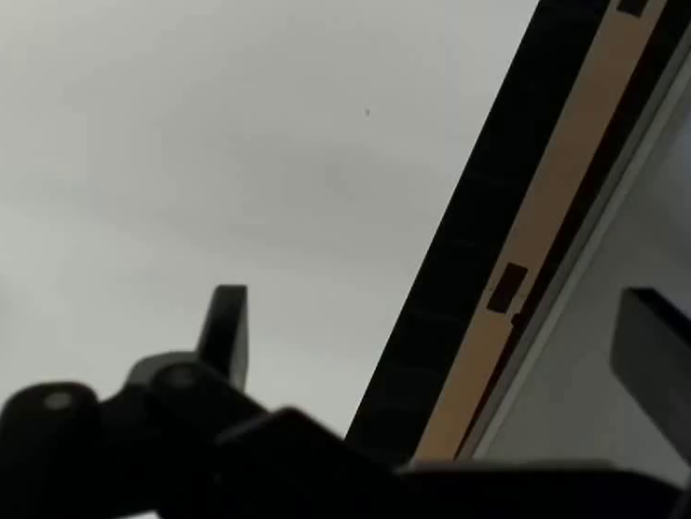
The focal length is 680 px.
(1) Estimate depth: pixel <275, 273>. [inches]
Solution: approximately 20.5 inches
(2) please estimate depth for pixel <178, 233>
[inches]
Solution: approximately 19.3 inches
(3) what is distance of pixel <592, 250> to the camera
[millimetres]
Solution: approximately 1509 millimetres
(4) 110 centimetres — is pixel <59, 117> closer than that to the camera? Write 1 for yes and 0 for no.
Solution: 1
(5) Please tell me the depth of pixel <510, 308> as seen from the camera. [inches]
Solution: approximately 63.6 inches
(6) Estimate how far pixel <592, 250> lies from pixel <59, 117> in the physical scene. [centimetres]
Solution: approximately 129.4 centimetres
